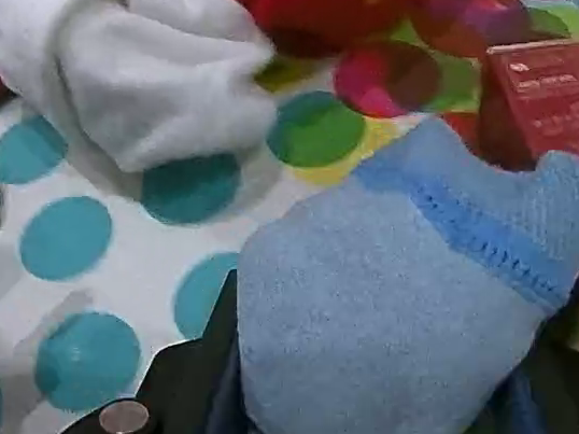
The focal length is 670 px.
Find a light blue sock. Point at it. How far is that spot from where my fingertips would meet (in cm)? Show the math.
Where the fingertips would meet: pixel (375, 312), depth ≈ 12.9 cm
Light blue sock: pixel (395, 297), depth ≈ 8.8 cm
Forward = object depth − fingertip depth = 8.8 − 12.9 = -4.1 cm
Right of the fingertips ≈ 0.2 cm
Down from the fingertips ≈ -1.4 cm
Distance = √(forward² + right² + down²) = √((-4.1)² + 0.2² + (-1.4)²) = 4.3 cm
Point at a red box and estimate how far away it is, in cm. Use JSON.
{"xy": [556, 94], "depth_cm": 12.6}
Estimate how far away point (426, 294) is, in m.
0.09
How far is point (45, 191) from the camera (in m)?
0.15
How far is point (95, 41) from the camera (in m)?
0.12
